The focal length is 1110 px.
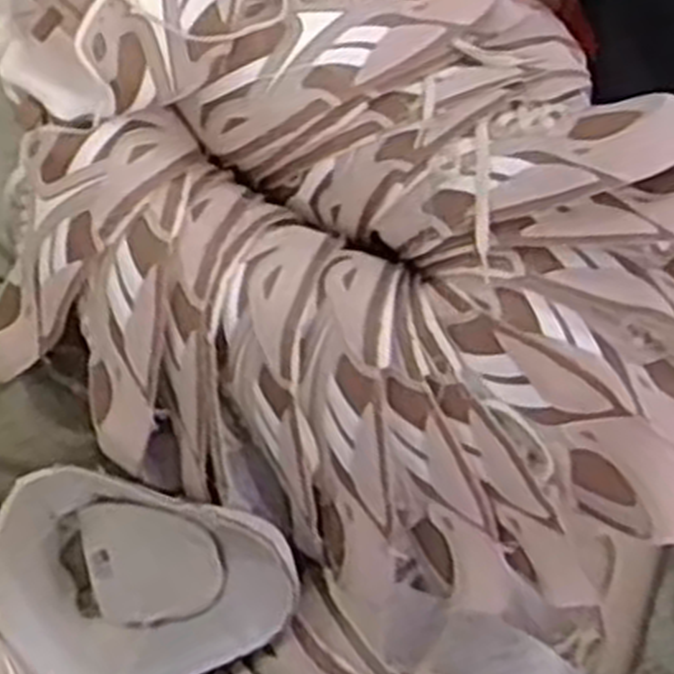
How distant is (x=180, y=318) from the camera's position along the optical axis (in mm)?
721

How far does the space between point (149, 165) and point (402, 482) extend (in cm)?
26.5

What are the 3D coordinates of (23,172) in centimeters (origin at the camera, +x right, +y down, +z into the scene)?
(-21.9, -11.5, 75.2)

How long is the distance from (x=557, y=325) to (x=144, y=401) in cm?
27.3

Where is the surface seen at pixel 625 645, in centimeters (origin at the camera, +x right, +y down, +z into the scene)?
(23.2, 24.7, 96.1)

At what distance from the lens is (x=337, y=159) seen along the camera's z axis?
0.75 meters

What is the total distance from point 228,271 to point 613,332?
0.820 feet

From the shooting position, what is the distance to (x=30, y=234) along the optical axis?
0.75 meters

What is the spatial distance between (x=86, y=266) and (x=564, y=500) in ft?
1.12

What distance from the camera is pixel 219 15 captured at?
701 millimetres

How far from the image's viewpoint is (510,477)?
0.72 meters

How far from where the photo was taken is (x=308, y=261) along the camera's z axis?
72.7 centimetres

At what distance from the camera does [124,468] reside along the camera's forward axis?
75.5 centimetres

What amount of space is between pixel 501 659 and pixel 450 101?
0.40 metres

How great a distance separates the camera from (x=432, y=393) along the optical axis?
70.7 cm

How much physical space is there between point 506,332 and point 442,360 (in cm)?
4.3

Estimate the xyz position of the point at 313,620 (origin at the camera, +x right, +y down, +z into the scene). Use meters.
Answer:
(-0.016, 0.180, 0.736)

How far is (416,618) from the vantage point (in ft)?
2.87
